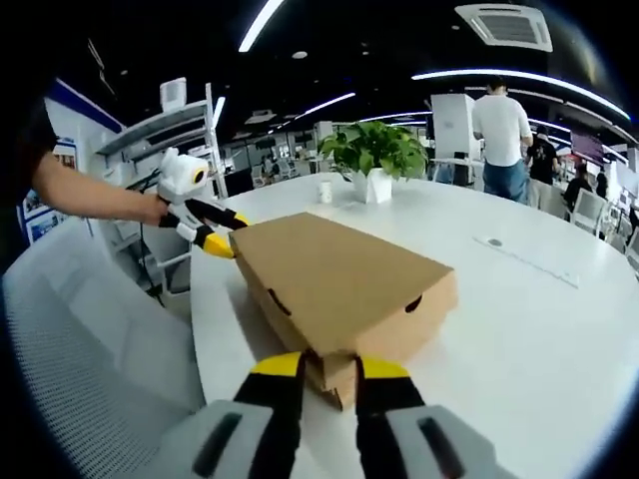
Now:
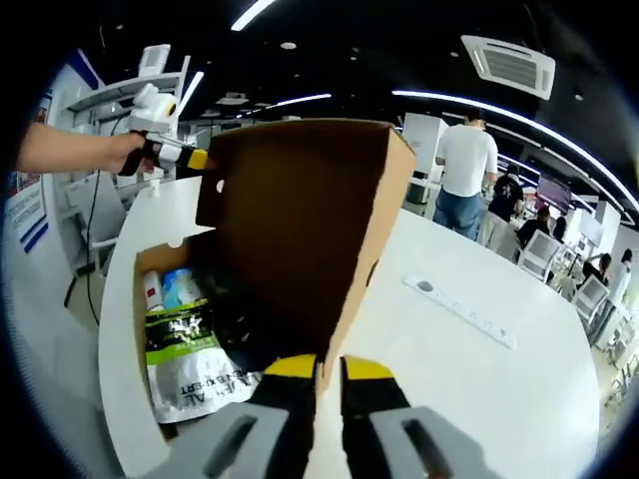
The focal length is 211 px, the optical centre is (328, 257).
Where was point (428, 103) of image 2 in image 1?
[449, 81]
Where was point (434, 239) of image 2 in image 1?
[492, 206]
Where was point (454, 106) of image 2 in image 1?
[474, 78]
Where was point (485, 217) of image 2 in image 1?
[529, 184]
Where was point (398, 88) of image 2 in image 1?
[416, 72]
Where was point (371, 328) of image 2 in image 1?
[463, 278]
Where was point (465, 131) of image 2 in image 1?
[492, 100]
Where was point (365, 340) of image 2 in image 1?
[461, 287]
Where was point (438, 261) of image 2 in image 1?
[500, 224]
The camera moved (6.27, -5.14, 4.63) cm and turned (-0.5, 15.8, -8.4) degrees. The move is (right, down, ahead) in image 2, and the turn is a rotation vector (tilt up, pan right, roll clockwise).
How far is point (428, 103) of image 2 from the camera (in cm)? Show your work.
Match in image 1: (449, 81)
Lens distortion: too large to triangulate
Depth by eye ≈ 351.7 cm
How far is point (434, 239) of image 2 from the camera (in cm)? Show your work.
Match in image 1: (492, 206)
Lens distortion: too large to triangulate
Depth by eye ≈ 70.6 cm
